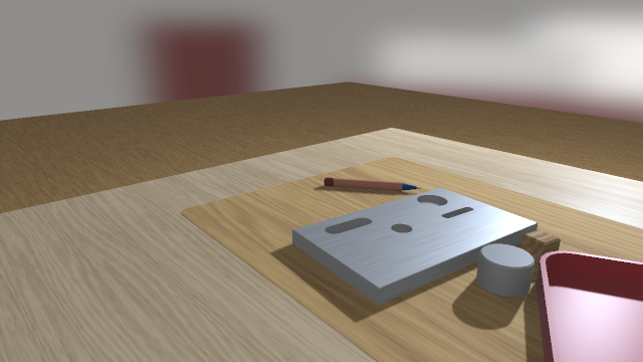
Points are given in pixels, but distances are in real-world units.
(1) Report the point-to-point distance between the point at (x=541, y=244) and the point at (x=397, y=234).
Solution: 11.0 centimeters
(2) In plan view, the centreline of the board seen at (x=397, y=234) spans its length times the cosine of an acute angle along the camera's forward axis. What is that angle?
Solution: 55 deg
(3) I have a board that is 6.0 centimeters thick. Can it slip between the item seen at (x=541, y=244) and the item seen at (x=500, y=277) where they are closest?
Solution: nope
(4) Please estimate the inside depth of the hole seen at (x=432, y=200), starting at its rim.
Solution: 0.6 centimeters
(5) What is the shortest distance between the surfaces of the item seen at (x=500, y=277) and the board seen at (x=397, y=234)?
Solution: 1.3 centimeters
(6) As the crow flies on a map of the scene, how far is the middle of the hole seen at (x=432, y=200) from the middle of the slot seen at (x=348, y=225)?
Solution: 10.6 centimeters
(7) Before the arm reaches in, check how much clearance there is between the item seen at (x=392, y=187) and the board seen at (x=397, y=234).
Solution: 2.6 centimeters
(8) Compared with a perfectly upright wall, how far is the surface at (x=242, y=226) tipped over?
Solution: 90 deg
